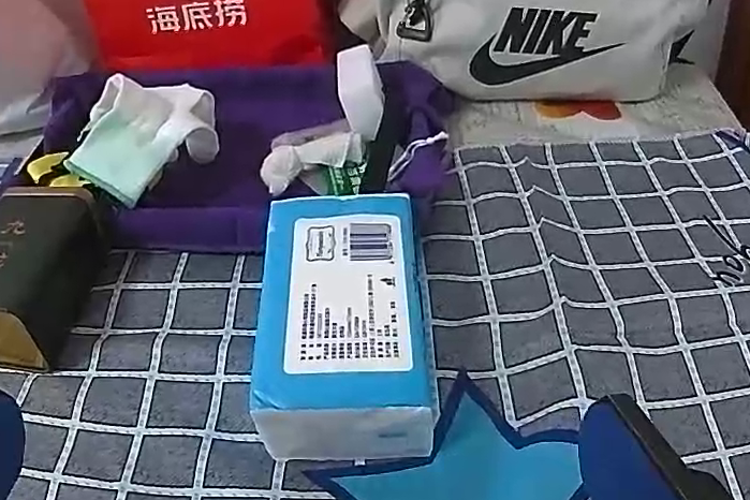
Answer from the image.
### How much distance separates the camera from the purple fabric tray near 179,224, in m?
about 0.457 meters

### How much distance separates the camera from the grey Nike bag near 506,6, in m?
about 0.533 meters

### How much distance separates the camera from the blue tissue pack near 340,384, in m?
about 0.311 meters

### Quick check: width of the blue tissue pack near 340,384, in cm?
about 8.9 centimeters

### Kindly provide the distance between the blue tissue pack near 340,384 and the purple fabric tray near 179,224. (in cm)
about 19.3 centimeters

